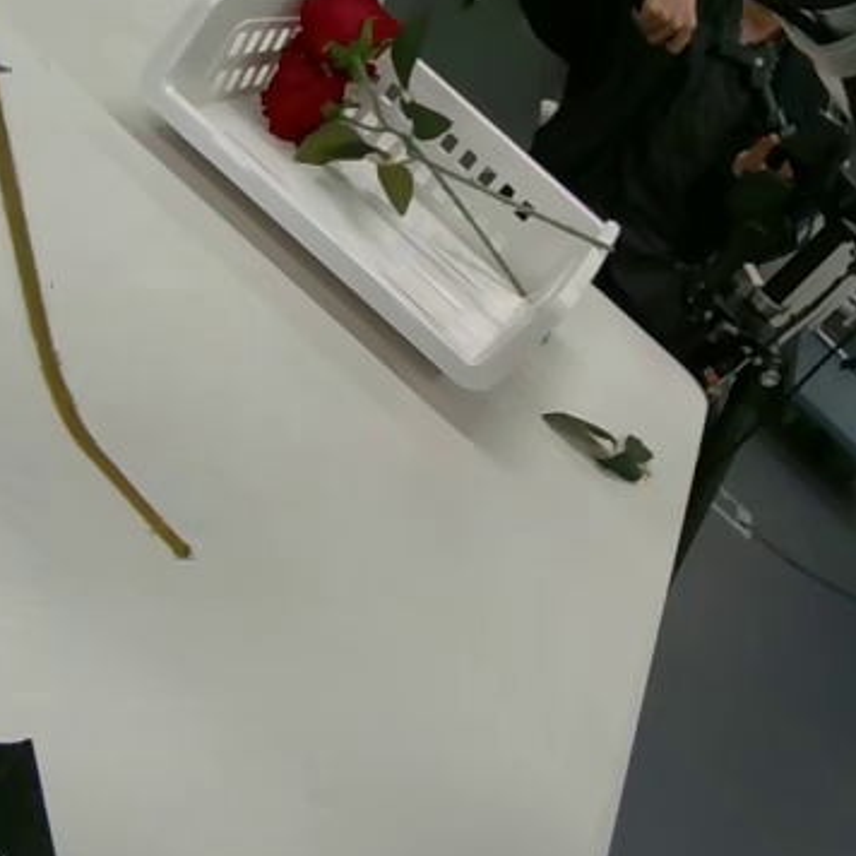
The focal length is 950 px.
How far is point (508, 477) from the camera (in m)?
0.71
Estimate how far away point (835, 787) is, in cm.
207.9
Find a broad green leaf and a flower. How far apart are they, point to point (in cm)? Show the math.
Broad green leaf: pixel (400, 183), depth ≈ 87.8 cm
Flower: pixel (294, 99), depth ≈ 82.8 cm
Offset across the image ≈ 11.3 cm
Depth offset = 87.8 - 82.8 = 5.0 cm
Straight-line distance = √(offset across the image² + depth offset²) = √(11.3² + 5.0²) = 12.4 cm
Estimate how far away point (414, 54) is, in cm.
80.8
